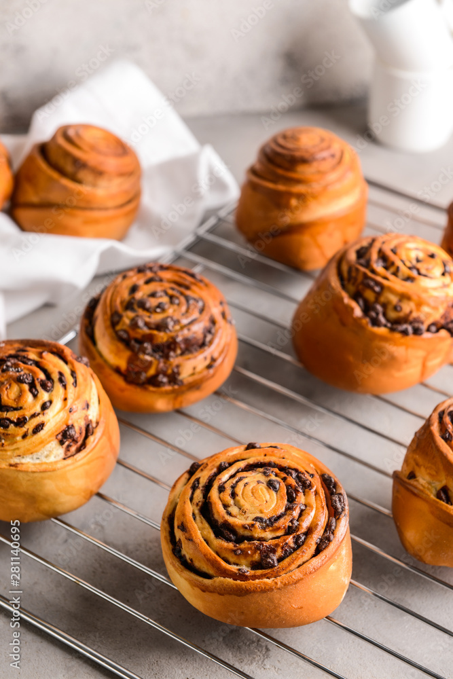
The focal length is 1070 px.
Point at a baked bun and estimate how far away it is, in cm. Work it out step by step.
Location: (259, 537)
Endpoints: (170, 493), (348, 580)
Size in pixels = sqrt((348 - 170)^2 + (580 - 493)^2) = 198 px
Physical size ≈ 8.9 cm
Distance = focal length * physical size / size in pixels = 1070 * 8.9 / 198 = 48.1 cm
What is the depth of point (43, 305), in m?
0.639
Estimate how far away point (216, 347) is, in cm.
55.5
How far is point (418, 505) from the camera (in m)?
0.502
